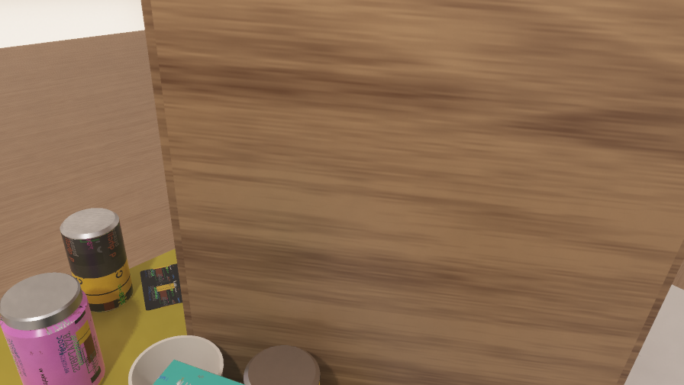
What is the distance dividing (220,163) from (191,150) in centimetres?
2.5

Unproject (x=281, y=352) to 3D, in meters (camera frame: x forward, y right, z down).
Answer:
(0.462, -0.054, 0.144)

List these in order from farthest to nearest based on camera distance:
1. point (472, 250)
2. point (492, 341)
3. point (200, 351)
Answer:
point (200, 351) > point (492, 341) > point (472, 250)

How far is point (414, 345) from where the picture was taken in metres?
0.481

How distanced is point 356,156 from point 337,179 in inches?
1.04

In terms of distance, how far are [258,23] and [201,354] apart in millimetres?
332

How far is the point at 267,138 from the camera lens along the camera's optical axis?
1.296ft

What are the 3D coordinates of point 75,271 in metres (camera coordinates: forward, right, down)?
(0.630, -0.326, 0.097)

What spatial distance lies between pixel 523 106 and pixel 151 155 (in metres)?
2.549

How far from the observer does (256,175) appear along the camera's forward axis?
0.412 meters

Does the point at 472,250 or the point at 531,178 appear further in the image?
the point at 472,250

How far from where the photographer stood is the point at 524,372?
0.479 metres

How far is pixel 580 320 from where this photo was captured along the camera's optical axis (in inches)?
17.37

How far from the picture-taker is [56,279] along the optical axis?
52.5 cm

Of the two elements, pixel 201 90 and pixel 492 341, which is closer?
pixel 201 90

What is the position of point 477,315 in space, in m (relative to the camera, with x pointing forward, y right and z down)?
(0.453, 0.119, 0.108)

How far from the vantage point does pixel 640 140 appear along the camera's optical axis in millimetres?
358

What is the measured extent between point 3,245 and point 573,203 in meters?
2.137

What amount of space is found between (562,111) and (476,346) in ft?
0.754

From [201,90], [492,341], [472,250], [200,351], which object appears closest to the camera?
[201,90]

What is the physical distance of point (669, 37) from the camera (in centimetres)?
32.3

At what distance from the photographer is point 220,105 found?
0.386 m

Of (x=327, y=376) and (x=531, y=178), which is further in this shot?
(x=327, y=376)
